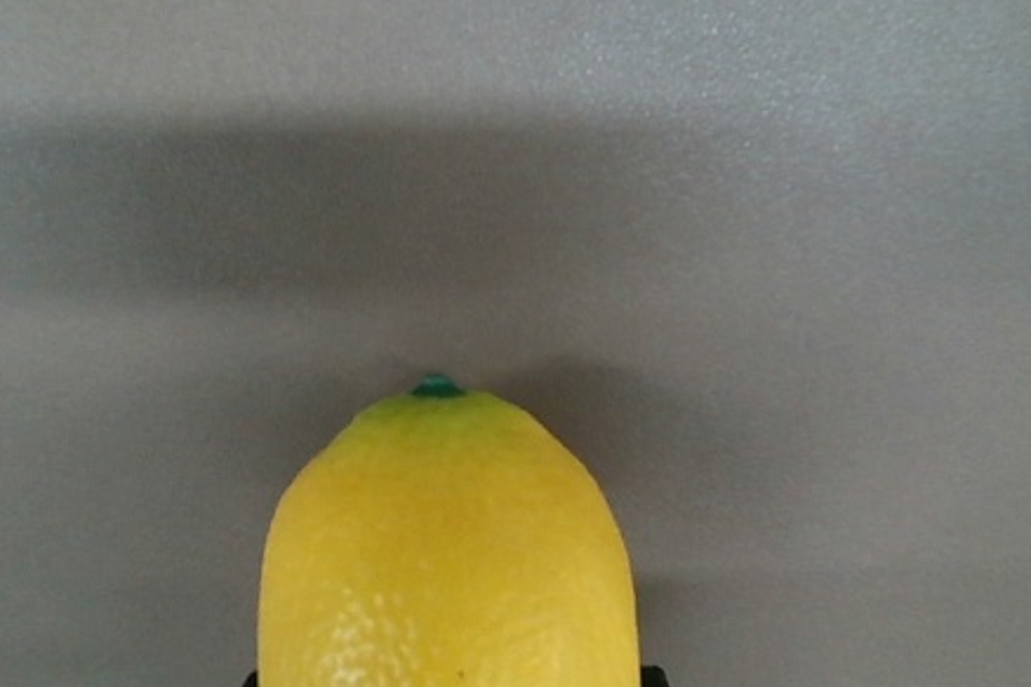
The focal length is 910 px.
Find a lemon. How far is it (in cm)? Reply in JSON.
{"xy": [450, 667], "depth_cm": 12.2}
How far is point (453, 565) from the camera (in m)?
0.13
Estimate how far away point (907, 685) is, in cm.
17.0
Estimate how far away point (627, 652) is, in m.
0.14
